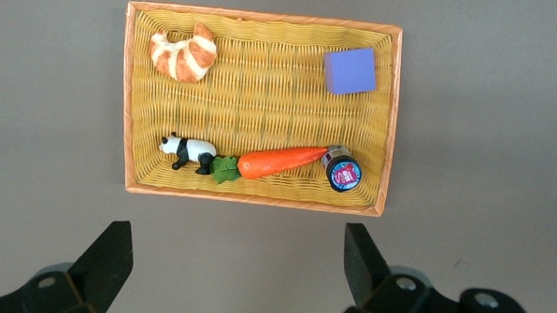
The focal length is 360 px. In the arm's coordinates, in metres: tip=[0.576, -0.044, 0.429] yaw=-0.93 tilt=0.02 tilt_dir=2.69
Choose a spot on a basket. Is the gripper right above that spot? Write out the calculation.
Basket: pixel (263, 98)
Where the gripper would land: (260, 119)
Gap right in the picture ≈ 0.004 m
Gap up in the picture ≈ 0.034 m
Picture right, in the arm's axes = (cos(yaw), sin(yaw)) = (cos(-0.93), sin(-0.93)) = (0.598, -0.802)
Picture up, in the arm's axes = (-sin(yaw), cos(yaw)) = (0.802, 0.598)
Move = gap right · picture right + gap up · picture up = 0.004 · (0.598, -0.802) + 0.034 · (0.802, 0.598) = (0.030, 0.017) m
New position = tip + move = (0.576, -0.044) + (0.030, 0.017) = (0.606, -0.027) m
Length of the move = √(0.030² + 0.017²) = 0.034 m
Lined up (within 0.02 m)? 0.034 ≥ 0.02, so no
